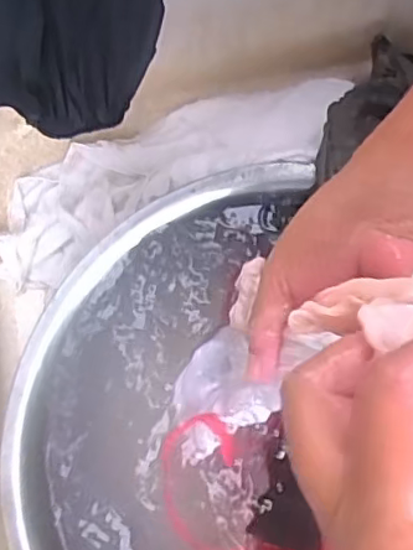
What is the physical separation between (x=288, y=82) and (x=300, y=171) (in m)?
0.15

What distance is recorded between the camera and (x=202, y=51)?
554 millimetres

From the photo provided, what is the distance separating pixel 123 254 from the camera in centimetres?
52.4

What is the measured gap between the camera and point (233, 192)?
20.30 inches

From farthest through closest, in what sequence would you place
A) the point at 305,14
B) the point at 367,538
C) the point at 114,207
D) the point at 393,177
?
the point at 114,207
the point at 305,14
the point at 393,177
the point at 367,538

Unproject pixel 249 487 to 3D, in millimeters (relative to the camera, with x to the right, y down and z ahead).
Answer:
(33, 155, 521)

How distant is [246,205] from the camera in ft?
1.72

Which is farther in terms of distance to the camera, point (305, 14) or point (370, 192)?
point (305, 14)

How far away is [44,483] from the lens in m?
0.52

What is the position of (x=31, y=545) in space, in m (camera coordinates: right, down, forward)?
(-0.119, 0.185, 0.503)

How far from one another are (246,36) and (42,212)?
0.23 m

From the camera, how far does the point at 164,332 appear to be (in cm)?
53.4

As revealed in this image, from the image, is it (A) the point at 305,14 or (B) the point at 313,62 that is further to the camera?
(B) the point at 313,62

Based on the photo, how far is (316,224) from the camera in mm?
328

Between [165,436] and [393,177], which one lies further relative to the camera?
[165,436]

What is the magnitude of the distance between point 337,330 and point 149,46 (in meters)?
0.25

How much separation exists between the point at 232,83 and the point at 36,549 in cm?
40.6

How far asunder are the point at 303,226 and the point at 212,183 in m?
0.20

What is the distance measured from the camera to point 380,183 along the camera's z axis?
1.017ft

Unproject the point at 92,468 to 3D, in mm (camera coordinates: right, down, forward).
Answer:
(-83, 142, 532)

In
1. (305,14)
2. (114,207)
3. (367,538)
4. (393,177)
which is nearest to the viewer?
(367,538)

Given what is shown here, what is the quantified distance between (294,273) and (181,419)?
226mm

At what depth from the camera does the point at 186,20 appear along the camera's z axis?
502mm
